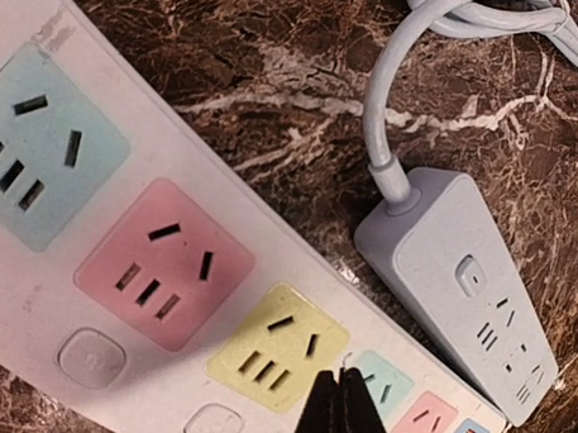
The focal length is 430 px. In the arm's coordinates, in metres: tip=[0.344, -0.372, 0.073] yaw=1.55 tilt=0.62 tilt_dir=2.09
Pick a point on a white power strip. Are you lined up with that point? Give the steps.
White power strip: pixel (110, 265)
Going straight down, the gripper lands at: (291, 340)
Gap right in the picture ≈ -0.046 m
Gap up in the picture ≈ 0.030 m
Picture right, in the arm's axes = (cos(yaw), sin(yaw)) = (cos(1.55), sin(1.55)) = (0.021, 1.000)
Picture up, in the arm's axes = (-sin(yaw), cos(yaw)) = (-1.000, 0.021)
Move = gap right × picture right + gap up × picture up = -0.046 × (0.021, 1.000) + 0.030 × (-1.000, 0.021) = (-0.031, -0.045) m
New position = tip + move = (0.344, -0.372) + (-0.031, -0.045) = (0.313, -0.417) m
Length of the move = √((-0.031)² + (-0.045)²) = 0.055 m
Lined up (within 0.02 m)? 0.055 ≥ 0.02, so no
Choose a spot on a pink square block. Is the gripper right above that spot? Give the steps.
Pink square block: pixel (167, 265)
Going straight down, the gripper lands at: (291, 340)
Gap right in the picture ≈ -0.032 m
Gap up in the picture ≈ 0.028 m
Picture right, in the arm's axes = (cos(yaw), sin(yaw)) = (cos(1.55), sin(1.55)) = (0.021, 1.000)
Picture up, in the arm's axes = (-sin(yaw), cos(yaw)) = (-1.000, 0.021)
Move = gap right × picture right + gap up × picture up = -0.032 × (0.021, 1.000) + 0.028 × (-1.000, 0.021) = (-0.029, -0.031) m
New position = tip + move = (0.344, -0.372) + (-0.029, -0.031) = (0.315, -0.403) m
Length of the move = √((-0.029)² + (-0.031)²) = 0.042 m
Lined up (within 0.02 m)? 0.042 ≥ 0.02, so no
